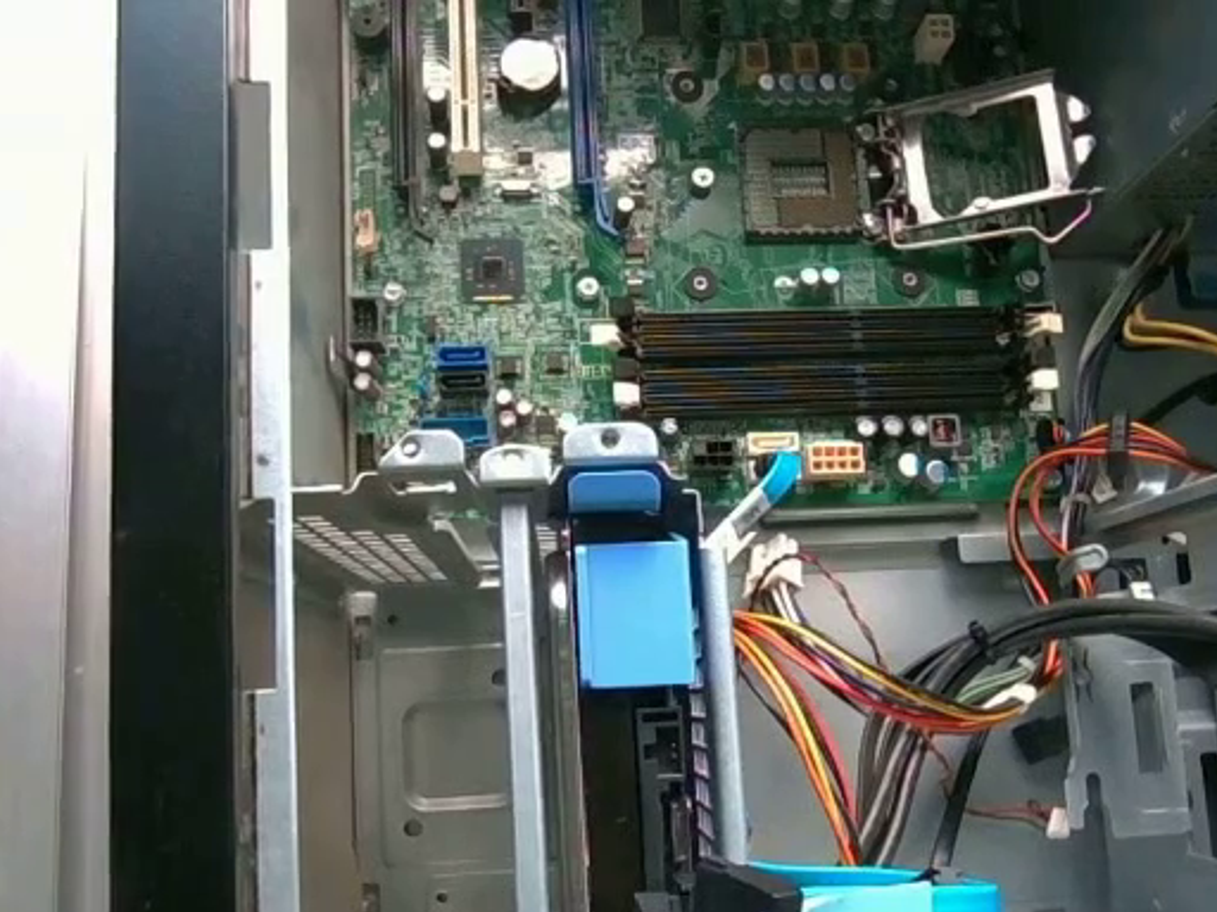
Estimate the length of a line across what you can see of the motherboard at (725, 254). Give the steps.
Actual size ≈ 24.3 cm
Endpoints: (352, 254), (1044, 254)
Size in the image = 1044 - 352 = 692 px
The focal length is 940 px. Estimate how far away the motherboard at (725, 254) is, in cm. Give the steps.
Distance from the camera = focal length * actual size / size in the image = 940 * 24.3 / 692 = 33.0 cm
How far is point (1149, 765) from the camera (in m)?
0.275
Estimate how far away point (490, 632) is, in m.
0.321
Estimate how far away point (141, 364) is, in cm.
15.3
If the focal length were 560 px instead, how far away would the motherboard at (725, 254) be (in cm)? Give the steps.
Distance from the camera = focal length * actual size / size in the image = 560 * 24.3 / 692 = 19.7 cm
